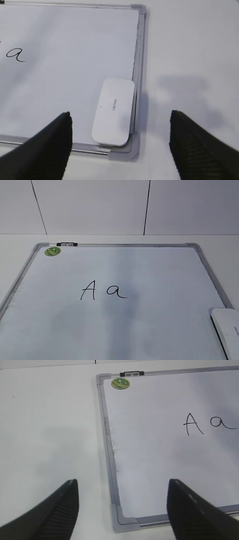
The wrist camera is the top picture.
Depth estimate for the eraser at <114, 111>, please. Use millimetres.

333 millimetres

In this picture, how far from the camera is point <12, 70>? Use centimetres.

44.3 centimetres

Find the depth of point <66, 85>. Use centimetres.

41.2 centimetres

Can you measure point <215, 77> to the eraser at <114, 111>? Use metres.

0.248 metres

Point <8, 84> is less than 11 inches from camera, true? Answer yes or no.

no

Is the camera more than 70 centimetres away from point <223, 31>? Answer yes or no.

no

